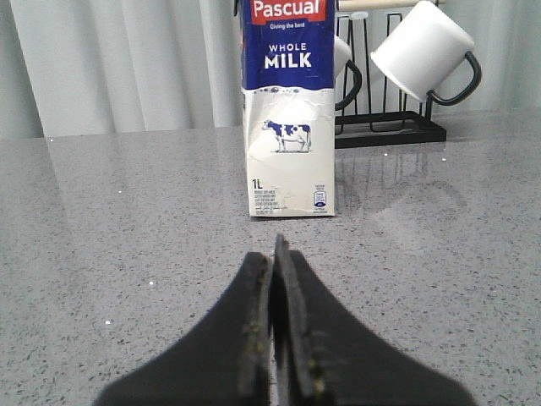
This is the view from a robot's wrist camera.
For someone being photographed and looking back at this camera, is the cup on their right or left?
left

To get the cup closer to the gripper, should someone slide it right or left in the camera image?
left

